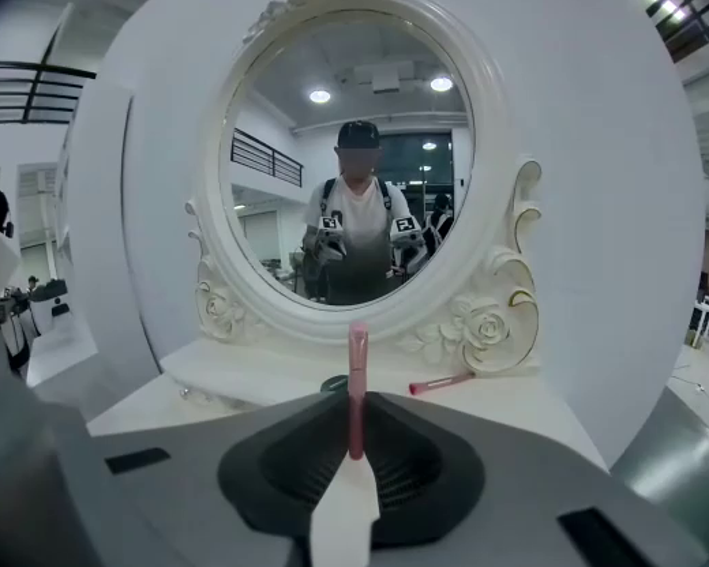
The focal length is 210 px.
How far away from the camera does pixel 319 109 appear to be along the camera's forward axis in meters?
3.807

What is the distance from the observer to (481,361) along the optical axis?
0.894 ft

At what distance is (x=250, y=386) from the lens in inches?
11.64

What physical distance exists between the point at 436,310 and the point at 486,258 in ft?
0.319

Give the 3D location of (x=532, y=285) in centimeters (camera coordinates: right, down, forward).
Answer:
(24.4, 0.1, 23.0)

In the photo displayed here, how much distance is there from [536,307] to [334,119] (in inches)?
206.46

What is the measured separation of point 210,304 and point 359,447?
0.432 m

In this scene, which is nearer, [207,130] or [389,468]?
[389,468]

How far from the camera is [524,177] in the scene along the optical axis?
199mm

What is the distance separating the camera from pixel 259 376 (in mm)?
320

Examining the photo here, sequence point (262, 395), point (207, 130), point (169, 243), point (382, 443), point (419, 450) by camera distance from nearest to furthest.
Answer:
point (419, 450) < point (382, 443) < point (262, 395) < point (207, 130) < point (169, 243)

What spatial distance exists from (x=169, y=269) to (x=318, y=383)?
0.619 meters

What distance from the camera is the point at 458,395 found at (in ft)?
0.837

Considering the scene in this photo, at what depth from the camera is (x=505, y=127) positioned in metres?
0.193

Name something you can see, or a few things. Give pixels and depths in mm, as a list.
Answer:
- thin pink stick (356,395): 106 mm

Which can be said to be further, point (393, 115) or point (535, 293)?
point (393, 115)

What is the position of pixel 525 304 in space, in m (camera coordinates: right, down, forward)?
(0.238, 0.027, 0.236)

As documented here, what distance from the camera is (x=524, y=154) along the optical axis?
0.190m
